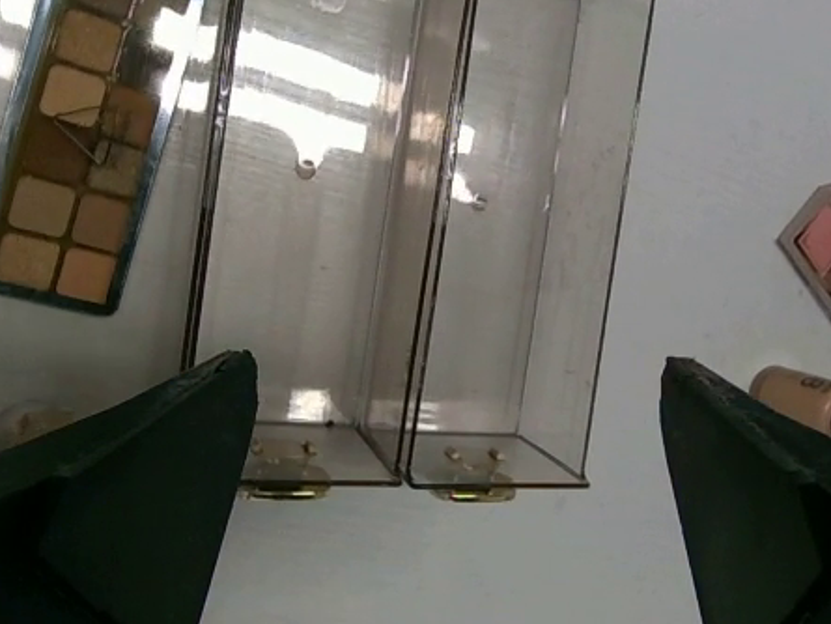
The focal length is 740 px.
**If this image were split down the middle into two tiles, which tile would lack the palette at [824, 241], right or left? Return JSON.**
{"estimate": "left"}

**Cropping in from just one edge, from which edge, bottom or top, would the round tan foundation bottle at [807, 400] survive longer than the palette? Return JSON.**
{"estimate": "top"}

